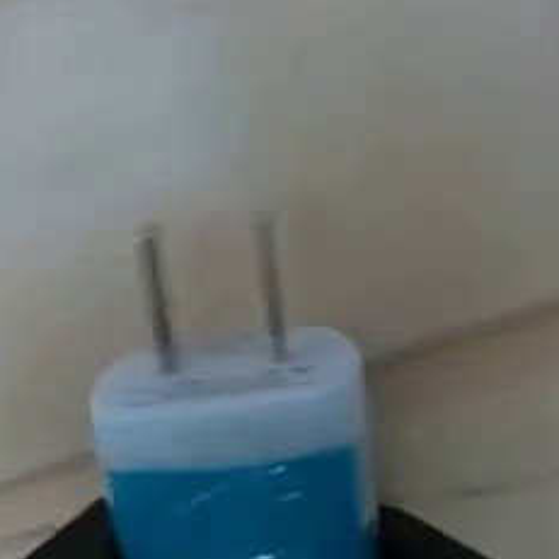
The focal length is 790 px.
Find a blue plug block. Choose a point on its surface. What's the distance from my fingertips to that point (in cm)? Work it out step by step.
Where the fingertips would meet: pixel (249, 532), depth ≈ 10.9 cm
Blue plug block: pixel (238, 528), depth ≈ 8.5 cm
Ahead = object depth - fingertip depth = 8.5 - 10.9 = -2.4 cm
Right of the fingertips ≈ -0.4 cm
Down from the fingertips ≈ -0.5 cm
Straight-line distance = √(ahead² + right² + down²) = √((-2.4)² + (-0.4)² + (-0.5)²) = 2.5 cm
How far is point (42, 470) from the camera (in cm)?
11.4
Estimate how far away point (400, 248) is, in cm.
9.7
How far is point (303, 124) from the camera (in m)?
0.094
